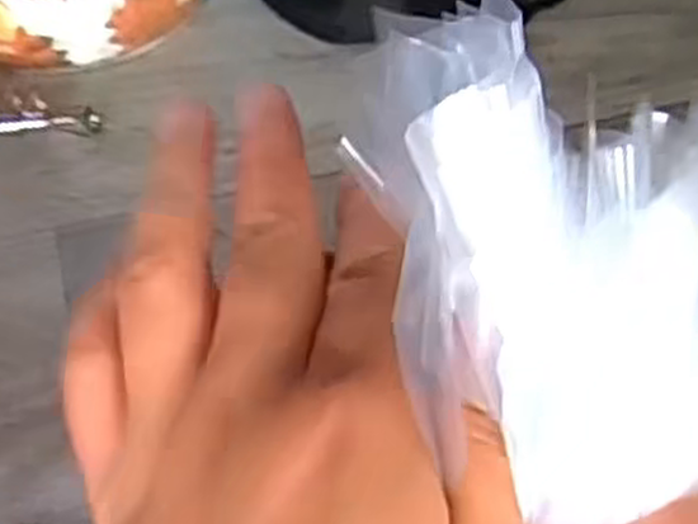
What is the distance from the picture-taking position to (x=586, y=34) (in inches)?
15.78

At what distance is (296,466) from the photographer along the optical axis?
0.167 m

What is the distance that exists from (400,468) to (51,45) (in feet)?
0.932

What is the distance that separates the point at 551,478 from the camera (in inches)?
7.05

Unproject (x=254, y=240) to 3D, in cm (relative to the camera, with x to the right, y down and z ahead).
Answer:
(-1.9, -0.4, 21.4)

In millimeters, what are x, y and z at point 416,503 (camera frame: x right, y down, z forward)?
(11, 40, 158)

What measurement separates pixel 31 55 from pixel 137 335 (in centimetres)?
22.5

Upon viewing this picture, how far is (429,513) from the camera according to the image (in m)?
0.158

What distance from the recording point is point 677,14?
1.336ft

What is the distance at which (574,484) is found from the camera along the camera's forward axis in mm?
180

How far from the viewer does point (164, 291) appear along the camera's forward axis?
0.206m

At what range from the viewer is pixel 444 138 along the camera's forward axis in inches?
6.16

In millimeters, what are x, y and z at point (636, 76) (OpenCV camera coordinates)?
(115, -74, 390)

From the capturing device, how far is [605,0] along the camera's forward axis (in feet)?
1.344
